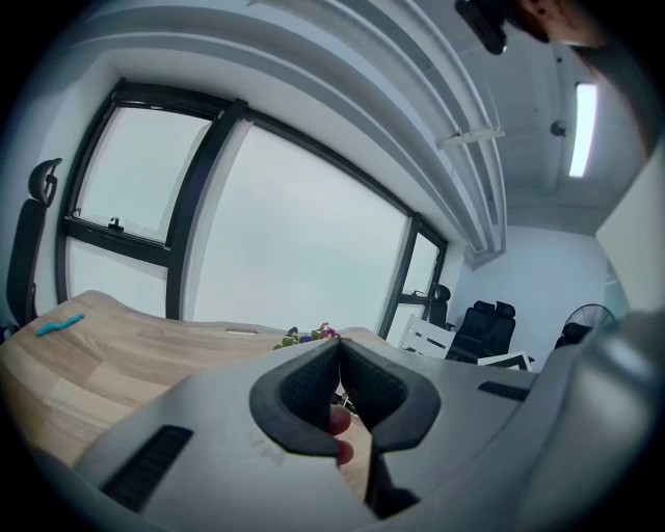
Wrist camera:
Which of these two is further from the camera: pixel [425, 278], pixel [343, 184]? Answer in a sentence. Answer: Checking pixel [425, 278] against pixel [343, 184], the farther from the camera turns out to be pixel [425, 278].
How far is pixel [275, 196] from me, looking through this camera? Answer in a sentence. Answer: Pixel [275, 196] lies at roughly 84.9 cm from the camera.
Pixel [289, 326] vs pixel [401, 301]: is the first one farther from the camera? Answer: nope
Which has more distance from the camera: pixel [225, 322] or pixel [443, 188]? Answer in a sentence. Answer: Of pixel [443, 188] and pixel [225, 322], the camera is farther from pixel [443, 188].
how far pixel [401, 301] from pixel [275, 196]
Answer in a sentence. Answer: The distance separating pixel [401, 301] and pixel [275, 196] is roughly 150.8 cm.
Not the pixel distance, the real one: how far is pixel [443, 188] from pixel [425, 278]? Answer in a sentence. Answer: Between pixel [443, 188] and pixel [425, 278], the distance is 111.1 cm.
